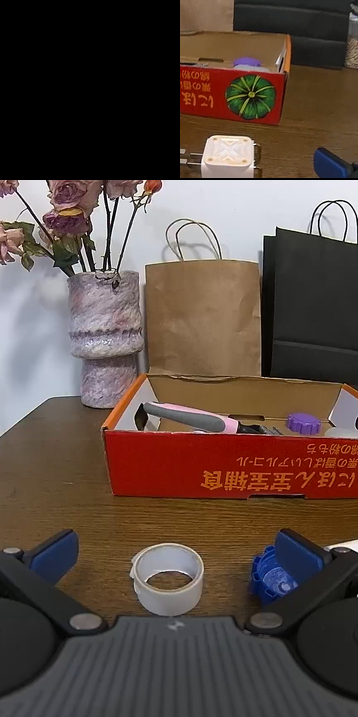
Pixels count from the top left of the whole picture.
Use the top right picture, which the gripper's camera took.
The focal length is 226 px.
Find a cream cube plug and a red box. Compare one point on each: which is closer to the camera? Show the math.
Cream cube plug: pixel (229, 163), depth: about 17.2 cm
Red box: pixel (184, 91), depth: about 27.4 cm
Depths: 17.2 < 27.4
Closer: cream cube plug
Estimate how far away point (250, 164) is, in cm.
17.1
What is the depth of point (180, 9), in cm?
53.8
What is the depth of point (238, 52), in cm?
47.2
